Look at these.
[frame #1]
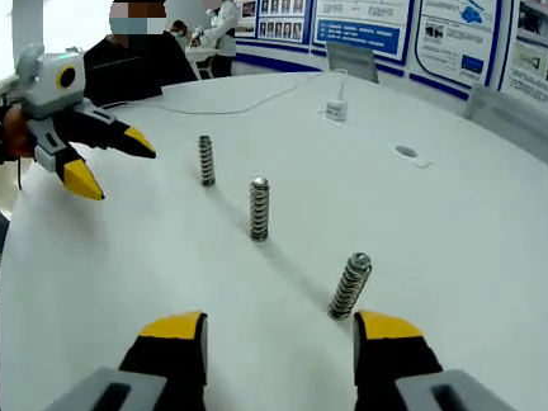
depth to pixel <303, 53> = 272 cm
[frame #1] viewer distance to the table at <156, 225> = 24 cm
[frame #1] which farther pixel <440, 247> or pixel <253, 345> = pixel <440, 247>
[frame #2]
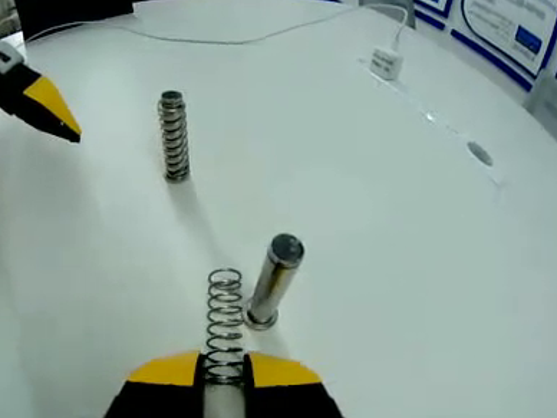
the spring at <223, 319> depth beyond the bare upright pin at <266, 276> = 3 cm
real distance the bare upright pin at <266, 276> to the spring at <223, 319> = 5 cm
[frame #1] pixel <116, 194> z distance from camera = 27 cm
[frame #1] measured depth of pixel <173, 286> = 19 cm
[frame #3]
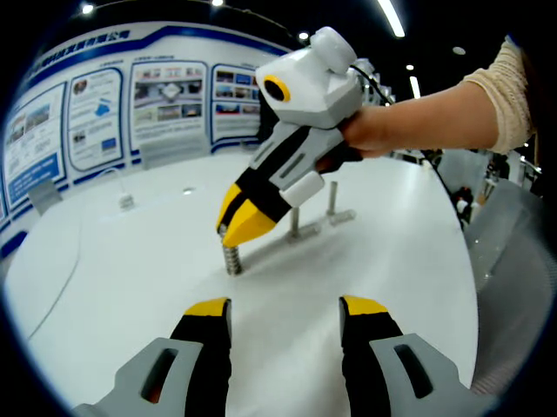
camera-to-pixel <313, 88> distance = 10 cm
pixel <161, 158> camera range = 82 cm
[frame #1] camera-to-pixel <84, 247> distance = 20 cm
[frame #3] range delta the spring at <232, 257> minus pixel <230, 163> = -57 cm
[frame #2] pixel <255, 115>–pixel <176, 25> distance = 30 cm
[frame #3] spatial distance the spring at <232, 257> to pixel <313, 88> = 16 cm
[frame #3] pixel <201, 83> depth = 162 cm
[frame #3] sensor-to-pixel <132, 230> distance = 24 cm
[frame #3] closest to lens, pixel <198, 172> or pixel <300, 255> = pixel <300, 255>
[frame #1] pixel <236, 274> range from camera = 20 cm
